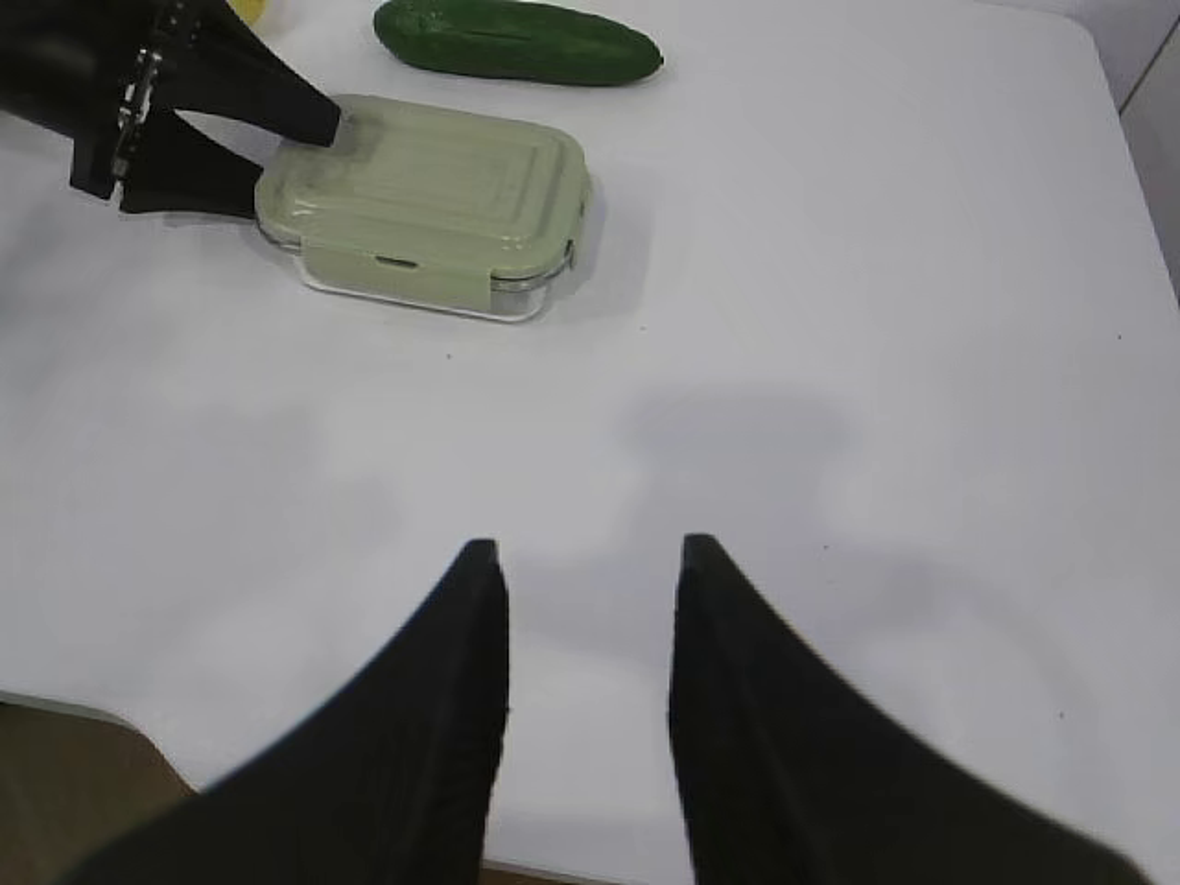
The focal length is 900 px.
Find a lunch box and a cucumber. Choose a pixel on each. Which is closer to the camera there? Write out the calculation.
Lunch box: at (434, 205), depth ≈ 41.7 cm
Cucumber: at (519, 41), depth ≈ 53.8 cm
Depths: 41.7 < 53.8
Answer: lunch box
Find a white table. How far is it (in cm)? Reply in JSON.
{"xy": [867, 332], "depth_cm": 46.0}
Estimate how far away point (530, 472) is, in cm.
39.9
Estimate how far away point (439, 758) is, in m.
0.073
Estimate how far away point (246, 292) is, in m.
0.450
